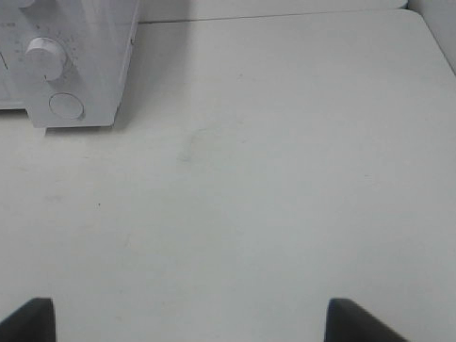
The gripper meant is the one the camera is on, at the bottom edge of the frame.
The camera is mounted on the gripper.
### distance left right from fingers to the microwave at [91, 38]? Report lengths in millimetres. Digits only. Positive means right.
-86

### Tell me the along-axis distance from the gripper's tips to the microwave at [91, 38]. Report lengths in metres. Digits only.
0.37

